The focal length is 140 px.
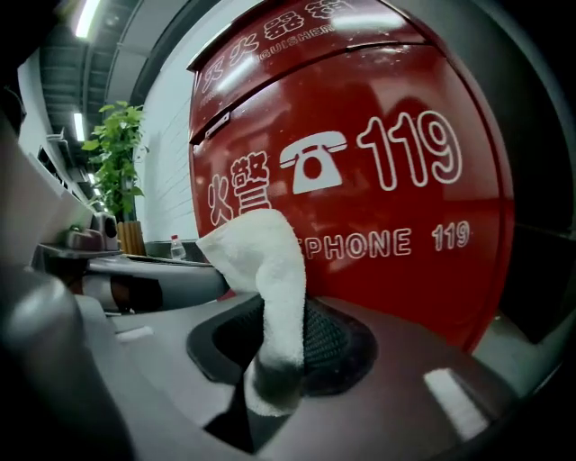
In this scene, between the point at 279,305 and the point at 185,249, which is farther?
the point at 185,249

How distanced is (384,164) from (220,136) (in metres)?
0.161

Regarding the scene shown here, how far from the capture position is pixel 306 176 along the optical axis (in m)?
0.094

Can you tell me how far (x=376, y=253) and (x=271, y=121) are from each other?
0.132 m

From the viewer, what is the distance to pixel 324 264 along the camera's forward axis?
0.097 meters

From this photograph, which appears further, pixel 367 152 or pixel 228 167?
pixel 228 167

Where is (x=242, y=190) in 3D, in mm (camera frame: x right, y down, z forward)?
(-42, -32, 123)

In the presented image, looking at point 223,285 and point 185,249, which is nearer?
point 223,285

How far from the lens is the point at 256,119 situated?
106 mm

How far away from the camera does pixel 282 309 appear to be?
0.080 meters

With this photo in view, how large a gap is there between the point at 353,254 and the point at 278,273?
53 mm

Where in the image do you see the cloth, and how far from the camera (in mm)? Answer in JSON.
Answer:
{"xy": [261, 261], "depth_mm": 95}

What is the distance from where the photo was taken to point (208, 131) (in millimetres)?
139

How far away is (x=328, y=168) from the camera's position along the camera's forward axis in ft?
0.286

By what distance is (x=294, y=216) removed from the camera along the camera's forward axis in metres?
0.103

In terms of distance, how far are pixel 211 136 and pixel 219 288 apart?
0.562 feet

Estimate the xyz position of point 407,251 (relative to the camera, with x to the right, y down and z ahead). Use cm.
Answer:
(7.8, 1.8, 7.1)

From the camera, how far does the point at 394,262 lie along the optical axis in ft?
0.247
